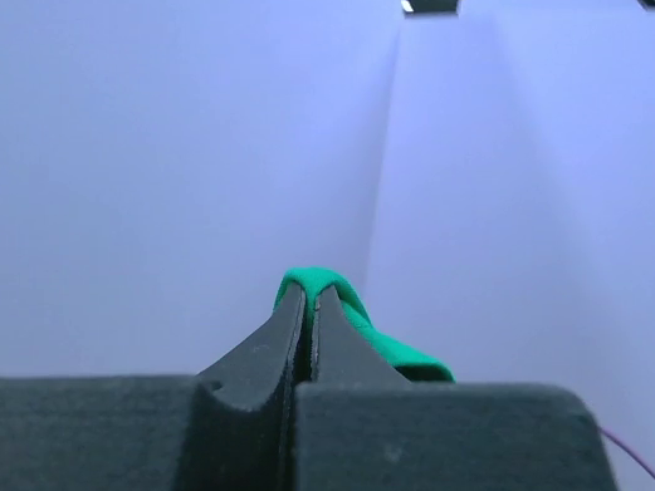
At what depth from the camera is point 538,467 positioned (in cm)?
3.1

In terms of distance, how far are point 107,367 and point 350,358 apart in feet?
2.217

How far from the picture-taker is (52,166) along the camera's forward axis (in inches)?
21.82

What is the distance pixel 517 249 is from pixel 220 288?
468 millimetres

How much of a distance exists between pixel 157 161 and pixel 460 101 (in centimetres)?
49.3

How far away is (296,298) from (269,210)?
657 mm

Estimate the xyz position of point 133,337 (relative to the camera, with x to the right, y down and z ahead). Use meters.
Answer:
(-0.269, 0.127, 0.688)

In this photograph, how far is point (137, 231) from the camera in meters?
0.645

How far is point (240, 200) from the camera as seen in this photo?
0.736 meters

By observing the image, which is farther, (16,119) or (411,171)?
(411,171)

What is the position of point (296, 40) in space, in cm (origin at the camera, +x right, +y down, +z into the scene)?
(-4.6, -30.0, 70.9)

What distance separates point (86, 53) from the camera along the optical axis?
539mm

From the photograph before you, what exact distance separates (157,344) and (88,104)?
1.127 ft

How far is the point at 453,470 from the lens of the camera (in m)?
0.031

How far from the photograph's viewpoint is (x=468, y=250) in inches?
32.80

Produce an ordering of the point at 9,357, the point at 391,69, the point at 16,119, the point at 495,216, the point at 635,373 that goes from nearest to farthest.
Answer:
1. the point at 16,119
2. the point at 9,357
3. the point at 635,373
4. the point at 495,216
5. the point at 391,69

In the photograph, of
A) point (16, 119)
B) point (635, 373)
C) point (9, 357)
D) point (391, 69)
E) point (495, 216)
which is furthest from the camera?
point (391, 69)

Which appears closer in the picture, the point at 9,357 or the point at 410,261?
the point at 9,357

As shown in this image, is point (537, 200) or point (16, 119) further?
point (537, 200)

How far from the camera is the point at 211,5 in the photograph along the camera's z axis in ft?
2.007

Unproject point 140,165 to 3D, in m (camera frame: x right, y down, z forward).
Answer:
(-0.236, -0.102, 0.619)

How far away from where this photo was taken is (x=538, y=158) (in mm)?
732

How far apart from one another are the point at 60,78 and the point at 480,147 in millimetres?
603
